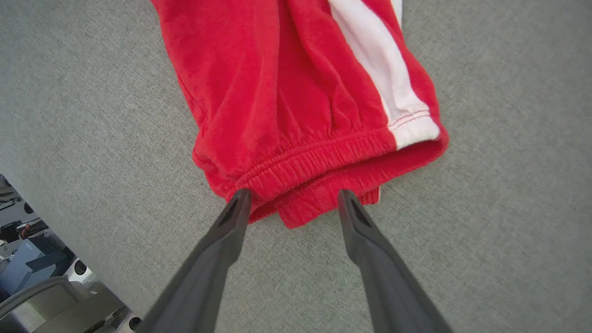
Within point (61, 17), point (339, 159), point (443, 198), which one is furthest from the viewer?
point (61, 17)

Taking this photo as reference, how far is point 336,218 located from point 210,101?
108 mm

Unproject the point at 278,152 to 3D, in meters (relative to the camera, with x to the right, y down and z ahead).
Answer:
(-0.008, -0.007, 0.121)

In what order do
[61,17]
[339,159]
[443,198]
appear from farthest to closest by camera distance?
1. [61,17]
2. [443,198]
3. [339,159]

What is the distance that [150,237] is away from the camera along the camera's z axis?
16.9 cm

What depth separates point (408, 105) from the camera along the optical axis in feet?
0.42

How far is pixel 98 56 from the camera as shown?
164 millimetres

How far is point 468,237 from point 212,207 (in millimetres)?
173

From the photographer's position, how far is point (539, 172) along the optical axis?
147 mm

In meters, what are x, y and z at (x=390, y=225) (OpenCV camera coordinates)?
(0.063, 0.039, 0.149)

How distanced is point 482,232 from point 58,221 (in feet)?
1.09

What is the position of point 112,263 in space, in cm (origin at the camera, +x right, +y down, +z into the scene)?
(-15.0, 8.0, 18.2)

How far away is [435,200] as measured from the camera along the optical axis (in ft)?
0.48

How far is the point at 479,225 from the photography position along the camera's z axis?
0.15 metres

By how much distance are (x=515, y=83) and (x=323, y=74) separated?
0.453 ft

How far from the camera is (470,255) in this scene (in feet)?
0.48

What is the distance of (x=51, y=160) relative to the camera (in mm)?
178

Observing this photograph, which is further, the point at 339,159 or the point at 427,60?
the point at 427,60

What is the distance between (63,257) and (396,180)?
58.2 centimetres

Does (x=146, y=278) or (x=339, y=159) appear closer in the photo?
(x=339, y=159)

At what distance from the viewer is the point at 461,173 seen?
148 mm

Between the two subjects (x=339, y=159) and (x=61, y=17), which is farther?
(x=61, y=17)

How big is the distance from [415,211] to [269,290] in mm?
112
